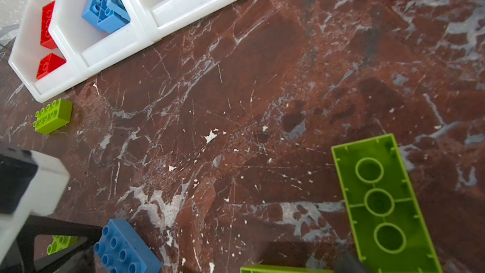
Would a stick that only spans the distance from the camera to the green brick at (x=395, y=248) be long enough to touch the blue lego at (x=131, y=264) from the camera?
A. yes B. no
B.
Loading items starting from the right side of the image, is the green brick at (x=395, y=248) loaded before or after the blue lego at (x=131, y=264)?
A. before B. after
A.
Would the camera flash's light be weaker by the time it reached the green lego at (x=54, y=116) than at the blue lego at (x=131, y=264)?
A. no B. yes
B.
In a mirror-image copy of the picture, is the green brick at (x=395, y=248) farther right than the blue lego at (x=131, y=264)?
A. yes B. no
B.
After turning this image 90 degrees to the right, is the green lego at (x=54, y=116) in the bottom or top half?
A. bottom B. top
B.
